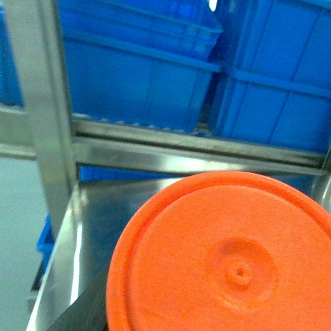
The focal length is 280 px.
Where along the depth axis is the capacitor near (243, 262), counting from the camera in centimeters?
Around 6.9 centimetres.
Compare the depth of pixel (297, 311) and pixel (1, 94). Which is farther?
That would be pixel (1, 94).
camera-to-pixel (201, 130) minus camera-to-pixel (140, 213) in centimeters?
Close to 63.3 centimetres.
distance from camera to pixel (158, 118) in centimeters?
That's 66.5 centimetres.
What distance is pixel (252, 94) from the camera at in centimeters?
Somewhere near 59.8 centimetres.
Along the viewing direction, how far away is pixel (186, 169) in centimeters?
It's 59.3 centimetres away.
